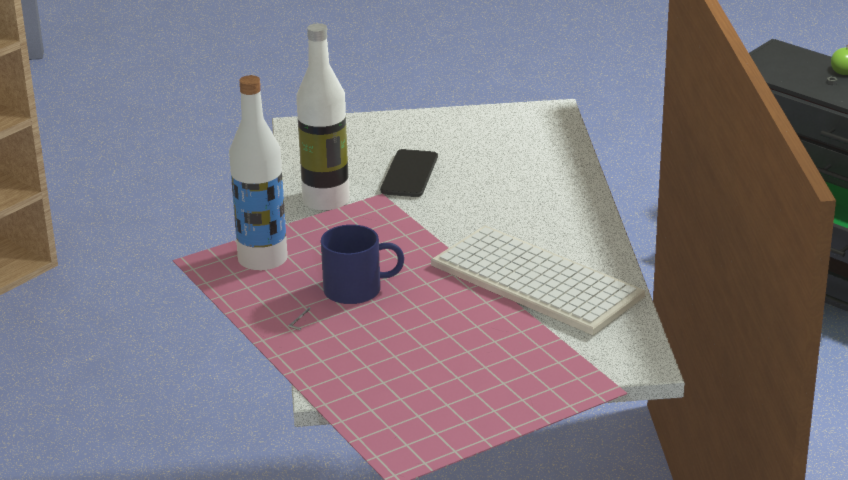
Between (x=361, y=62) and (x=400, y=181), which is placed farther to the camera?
(x=361, y=62)

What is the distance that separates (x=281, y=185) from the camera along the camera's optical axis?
9.077 ft

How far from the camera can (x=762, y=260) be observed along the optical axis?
2.718 metres

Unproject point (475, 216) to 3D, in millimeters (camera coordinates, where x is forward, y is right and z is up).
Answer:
(2940, 81, 37)

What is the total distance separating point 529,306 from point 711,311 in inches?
18.97

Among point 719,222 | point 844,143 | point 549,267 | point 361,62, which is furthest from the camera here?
point 361,62

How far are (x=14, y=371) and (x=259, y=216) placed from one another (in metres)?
1.240

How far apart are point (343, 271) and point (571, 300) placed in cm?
33.3

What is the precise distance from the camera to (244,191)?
107.99 inches

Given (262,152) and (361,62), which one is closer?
(262,152)

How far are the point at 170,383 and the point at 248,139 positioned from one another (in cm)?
116.6

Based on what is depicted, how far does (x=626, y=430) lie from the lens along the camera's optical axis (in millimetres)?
3598

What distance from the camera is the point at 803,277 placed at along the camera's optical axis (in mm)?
2511

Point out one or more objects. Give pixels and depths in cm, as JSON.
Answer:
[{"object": "mug", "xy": [354, 263], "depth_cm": 268.9}, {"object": "keyboard", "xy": [539, 279], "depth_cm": 274.1}]

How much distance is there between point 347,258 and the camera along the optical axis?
2.684 meters

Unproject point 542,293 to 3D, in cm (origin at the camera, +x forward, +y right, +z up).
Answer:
(270.9, 17.3, -7.8)

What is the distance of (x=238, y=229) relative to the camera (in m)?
2.791

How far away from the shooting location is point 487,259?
109.92 inches
